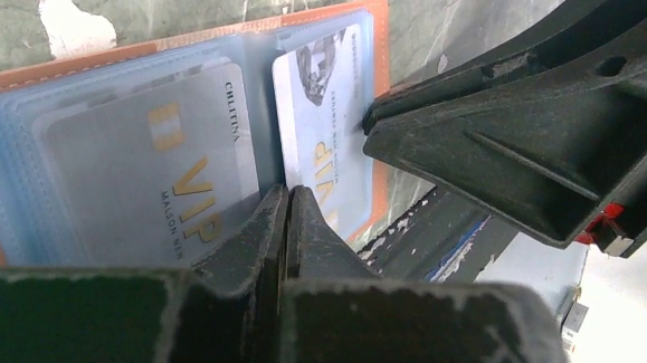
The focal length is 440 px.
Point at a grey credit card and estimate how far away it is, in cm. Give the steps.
Location: (152, 166)
Edge pixels: (65, 205), (253, 150)
Size in the image = √((253 - 65)² + (205 - 150)²) = 196 px
Physical size ≈ 5.4 cm
Distance = focal length · physical size / size in the image = 440 · 5.4 / 196 = 12.1 cm
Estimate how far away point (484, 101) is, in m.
0.146
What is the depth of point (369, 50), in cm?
17.2
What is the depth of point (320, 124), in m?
0.157
